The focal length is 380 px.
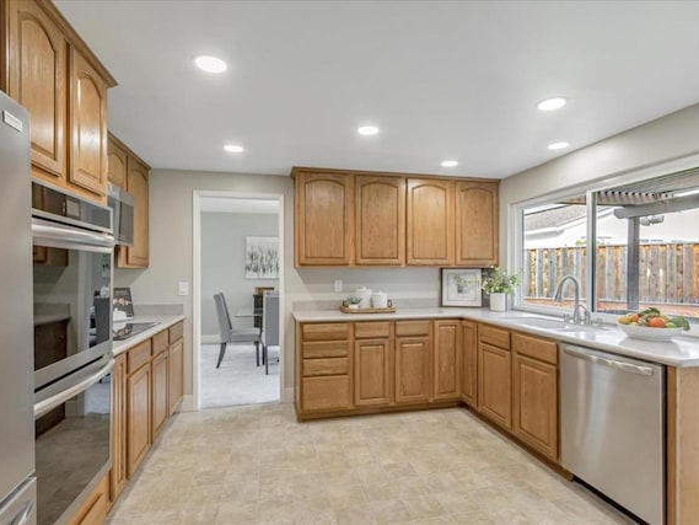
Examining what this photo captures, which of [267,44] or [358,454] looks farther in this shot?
[358,454]

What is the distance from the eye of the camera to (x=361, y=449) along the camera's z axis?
285cm

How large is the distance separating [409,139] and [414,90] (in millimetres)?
803

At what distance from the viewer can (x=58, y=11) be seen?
1.45 metres

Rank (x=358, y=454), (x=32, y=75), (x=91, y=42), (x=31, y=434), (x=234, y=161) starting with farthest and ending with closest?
(x=234, y=161) > (x=358, y=454) > (x=91, y=42) > (x=32, y=75) > (x=31, y=434)

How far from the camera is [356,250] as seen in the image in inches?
149

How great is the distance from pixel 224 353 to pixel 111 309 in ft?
12.5

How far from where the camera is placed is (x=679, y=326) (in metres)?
2.15

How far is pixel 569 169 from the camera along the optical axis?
3207mm

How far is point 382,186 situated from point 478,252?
4.16 feet

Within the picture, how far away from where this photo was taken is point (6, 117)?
0.96 m

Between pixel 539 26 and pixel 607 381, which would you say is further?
pixel 607 381

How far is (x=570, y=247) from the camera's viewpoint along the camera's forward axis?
341 cm

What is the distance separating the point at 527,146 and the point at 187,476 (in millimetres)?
3444

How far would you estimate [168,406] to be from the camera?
317 cm

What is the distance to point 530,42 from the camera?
1645mm

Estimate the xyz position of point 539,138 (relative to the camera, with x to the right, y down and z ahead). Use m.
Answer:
(1.42, -0.93, 2.84)

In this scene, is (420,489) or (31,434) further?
(420,489)

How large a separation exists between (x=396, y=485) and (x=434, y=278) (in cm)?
235

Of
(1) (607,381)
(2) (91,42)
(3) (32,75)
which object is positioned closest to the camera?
(3) (32,75)

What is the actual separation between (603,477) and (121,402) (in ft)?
9.04

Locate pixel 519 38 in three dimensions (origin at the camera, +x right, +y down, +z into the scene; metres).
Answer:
(0.72, -0.95, 1.62)

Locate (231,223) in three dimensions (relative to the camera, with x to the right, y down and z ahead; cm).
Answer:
(-216, -72, 700)
